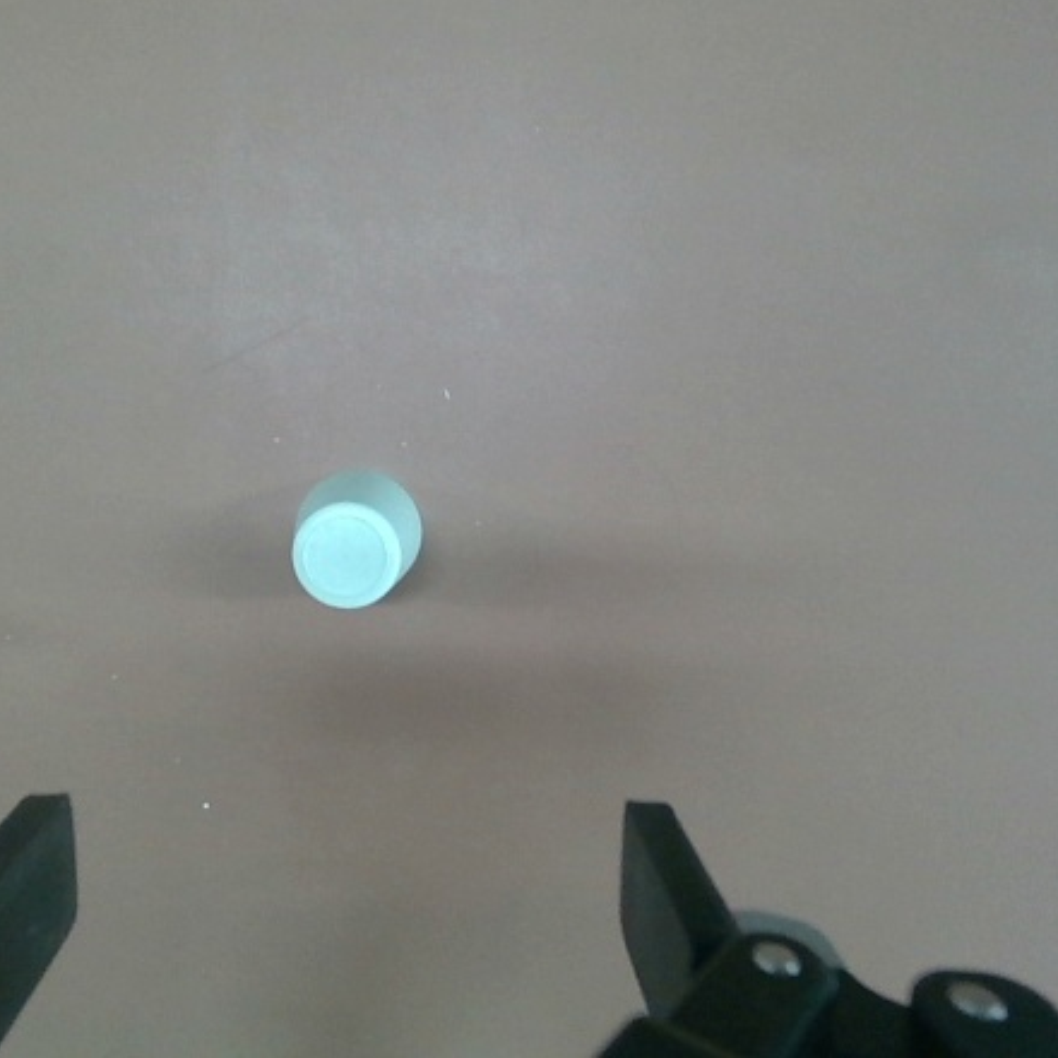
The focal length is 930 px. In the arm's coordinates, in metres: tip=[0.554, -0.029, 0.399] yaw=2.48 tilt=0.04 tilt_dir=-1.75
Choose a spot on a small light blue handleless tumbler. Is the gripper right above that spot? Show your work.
Small light blue handleless tumbler: pixel (357, 522)
Where the gripper would land: (405, 548)
Gap right in the picture: about -0.024 m
Gap up in the picture: about 0.015 m
Picture right, in the arm's axes = (cos(yaw), sin(yaw)) = (cos(2.48), sin(2.48)) = (-0.789, 0.614)
Picture up, in the arm's axes = (-sin(yaw), cos(yaw)) = (-0.614, -0.789)
Move = gap right * picture right + gap up * picture up = -0.024 * (-0.789, 0.614) + 0.015 * (-0.614, -0.789) = (0.010, -0.027) m
Target = tip + move = (0.554, -0.029) + (0.010, -0.027) = (0.564, -0.056) m
Distance to move = sqrt(0.010^2 + (-0.027)^2) = 0.029 m
Lined up (within 0.02 m)? 0.029 >= 0.02, so no
